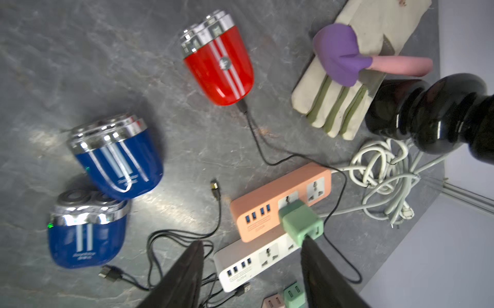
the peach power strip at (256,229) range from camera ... 237 millimetres
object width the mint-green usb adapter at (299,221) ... 43 millimetres
